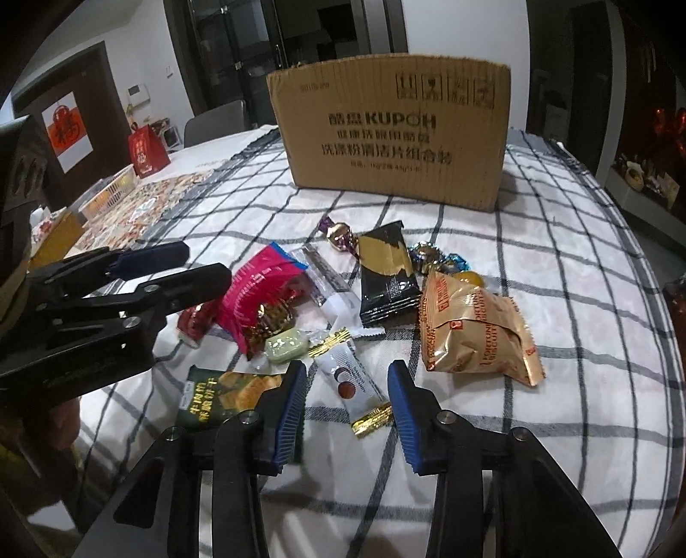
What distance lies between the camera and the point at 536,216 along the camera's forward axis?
222 mm

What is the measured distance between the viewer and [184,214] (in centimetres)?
33.8

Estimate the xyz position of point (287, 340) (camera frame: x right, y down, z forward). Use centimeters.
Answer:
(-3.8, 2.8, 16.4)

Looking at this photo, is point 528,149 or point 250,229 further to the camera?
point 528,149

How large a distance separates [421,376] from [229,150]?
0.676m

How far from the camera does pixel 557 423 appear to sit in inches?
4.13

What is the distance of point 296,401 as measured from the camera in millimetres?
93

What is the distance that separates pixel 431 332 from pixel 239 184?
371mm

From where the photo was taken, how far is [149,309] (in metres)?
0.085

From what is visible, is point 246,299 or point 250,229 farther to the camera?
point 250,229

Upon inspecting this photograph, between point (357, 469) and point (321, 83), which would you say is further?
point (321, 83)

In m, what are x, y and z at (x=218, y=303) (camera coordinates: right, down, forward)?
(-0.102, 0.006, 0.192)

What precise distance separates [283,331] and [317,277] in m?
0.044

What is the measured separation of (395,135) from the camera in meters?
0.207

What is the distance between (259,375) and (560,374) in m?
0.191

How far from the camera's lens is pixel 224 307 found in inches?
7.19

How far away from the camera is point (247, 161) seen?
0.440 m

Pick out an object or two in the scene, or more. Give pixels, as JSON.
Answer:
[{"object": "checked cloth", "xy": [579, 266]}]
